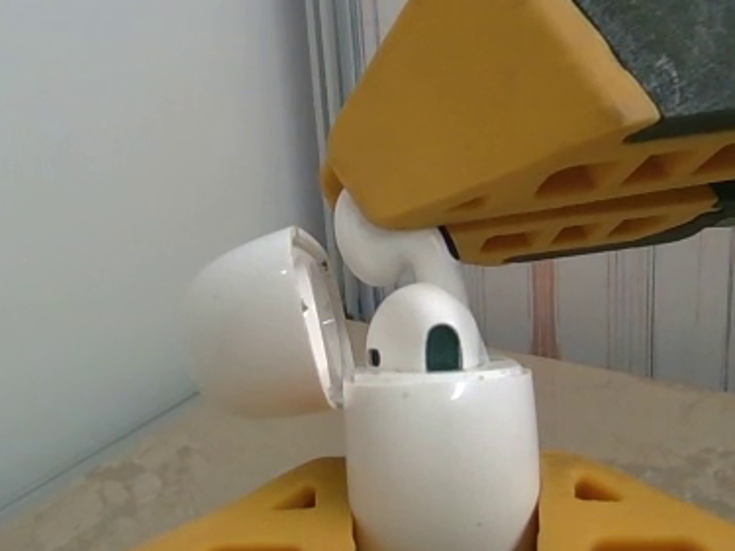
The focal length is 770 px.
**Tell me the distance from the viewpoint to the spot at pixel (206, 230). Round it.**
86 centimetres

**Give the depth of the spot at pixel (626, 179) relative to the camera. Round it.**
10 centimetres

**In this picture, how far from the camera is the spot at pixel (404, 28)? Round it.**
9 centimetres

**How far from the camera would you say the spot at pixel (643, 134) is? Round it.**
9 centimetres

